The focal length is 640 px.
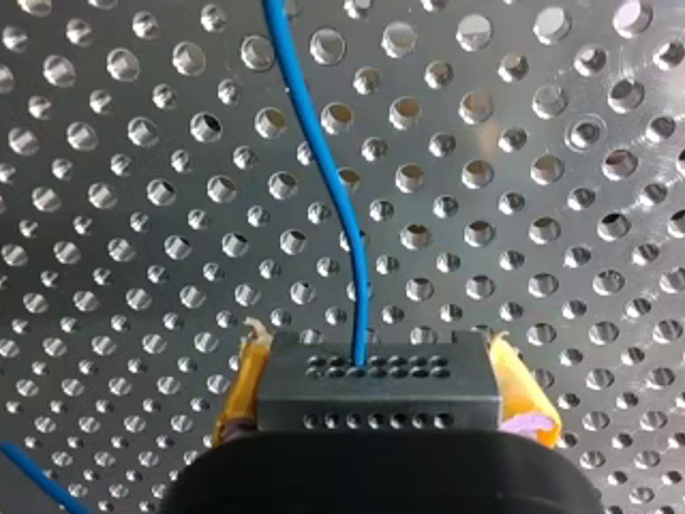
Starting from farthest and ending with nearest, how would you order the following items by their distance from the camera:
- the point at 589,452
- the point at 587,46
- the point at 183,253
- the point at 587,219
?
1. the point at 589,452
2. the point at 183,253
3. the point at 587,219
4. the point at 587,46

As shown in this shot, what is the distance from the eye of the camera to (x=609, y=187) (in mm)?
189

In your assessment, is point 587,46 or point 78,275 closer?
point 587,46

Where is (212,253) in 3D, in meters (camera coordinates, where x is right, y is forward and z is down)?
(-0.044, 0.219, -0.001)

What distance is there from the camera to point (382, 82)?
183 mm

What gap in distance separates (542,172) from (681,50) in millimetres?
48

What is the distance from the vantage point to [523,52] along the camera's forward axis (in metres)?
0.17

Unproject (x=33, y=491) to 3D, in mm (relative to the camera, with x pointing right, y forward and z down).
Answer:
(-141, 297, 107)

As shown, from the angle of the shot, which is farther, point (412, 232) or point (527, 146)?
point (412, 232)

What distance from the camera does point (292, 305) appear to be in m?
0.23

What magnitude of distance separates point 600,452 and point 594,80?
0.14 meters

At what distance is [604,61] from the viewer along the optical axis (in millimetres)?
172

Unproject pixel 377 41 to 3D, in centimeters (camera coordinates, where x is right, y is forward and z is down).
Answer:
(1.0, 17.8, -5.9)

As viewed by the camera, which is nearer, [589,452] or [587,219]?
[587,219]

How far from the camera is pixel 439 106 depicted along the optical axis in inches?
7.24

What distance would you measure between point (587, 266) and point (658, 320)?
0.106 ft

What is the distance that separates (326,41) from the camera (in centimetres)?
18.1

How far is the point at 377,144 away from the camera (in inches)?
7.67

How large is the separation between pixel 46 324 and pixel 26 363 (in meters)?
0.02

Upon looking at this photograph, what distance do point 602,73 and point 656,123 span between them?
23 mm

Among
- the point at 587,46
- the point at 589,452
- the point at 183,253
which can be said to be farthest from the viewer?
the point at 589,452

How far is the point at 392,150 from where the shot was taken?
0.19m

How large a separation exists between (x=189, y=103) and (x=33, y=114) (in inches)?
1.97
